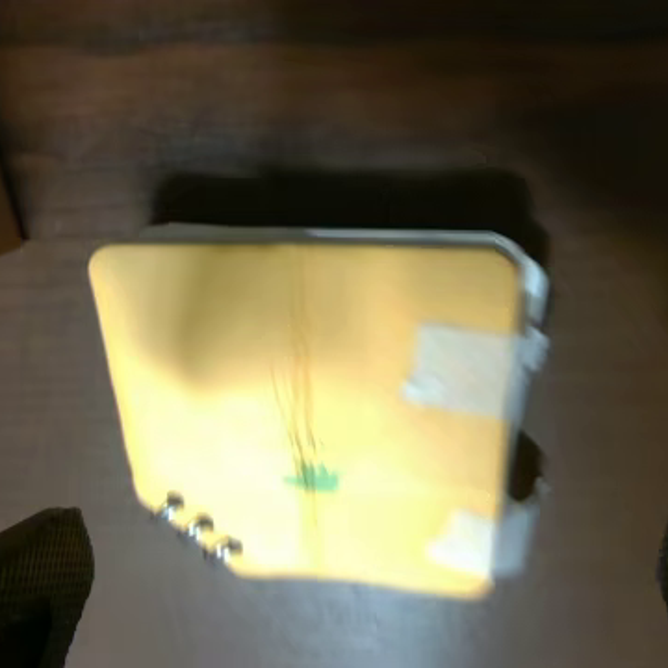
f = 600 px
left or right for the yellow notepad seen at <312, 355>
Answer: The yellow notepad seen at <312, 355>? left.
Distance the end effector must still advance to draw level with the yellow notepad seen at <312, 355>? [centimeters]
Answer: Roughly 2.9 centimeters.
